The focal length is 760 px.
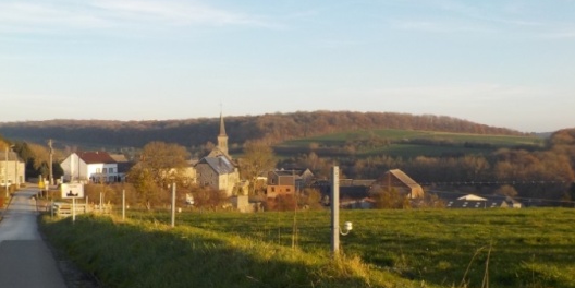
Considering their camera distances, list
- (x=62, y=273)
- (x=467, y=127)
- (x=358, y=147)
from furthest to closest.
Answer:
1. (x=467, y=127)
2. (x=358, y=147)
3. (x=62, y=273)

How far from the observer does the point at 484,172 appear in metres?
37.1

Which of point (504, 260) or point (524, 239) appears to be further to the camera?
point (524, 239)

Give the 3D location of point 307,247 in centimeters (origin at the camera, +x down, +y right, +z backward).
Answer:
(254, 49, -1877)

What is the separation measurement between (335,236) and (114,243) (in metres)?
10.3

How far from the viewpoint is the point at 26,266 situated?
67.2 feet

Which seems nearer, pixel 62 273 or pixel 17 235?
pixel 62 273

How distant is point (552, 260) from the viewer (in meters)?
15.9

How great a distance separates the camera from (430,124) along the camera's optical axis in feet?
107

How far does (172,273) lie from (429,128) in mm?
22109

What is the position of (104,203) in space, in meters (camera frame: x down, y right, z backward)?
(4.71, -14.54, -59.56)

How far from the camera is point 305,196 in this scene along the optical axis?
163ft

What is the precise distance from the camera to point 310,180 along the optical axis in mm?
40949

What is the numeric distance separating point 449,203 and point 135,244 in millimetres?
30004

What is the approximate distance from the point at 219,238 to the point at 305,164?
19.7 m

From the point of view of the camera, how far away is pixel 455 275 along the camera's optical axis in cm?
1453

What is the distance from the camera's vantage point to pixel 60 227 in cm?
3894

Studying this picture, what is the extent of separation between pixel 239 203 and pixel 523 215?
34.0 metres

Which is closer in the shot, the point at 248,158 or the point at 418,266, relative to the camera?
the point at 418,266

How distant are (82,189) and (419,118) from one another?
23.3 meters

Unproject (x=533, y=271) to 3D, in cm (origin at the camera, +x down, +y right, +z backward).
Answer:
(225, 436, -1367)

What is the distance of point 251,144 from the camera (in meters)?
51.1

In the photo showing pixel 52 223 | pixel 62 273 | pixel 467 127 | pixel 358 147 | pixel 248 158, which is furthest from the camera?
pixel 248 158
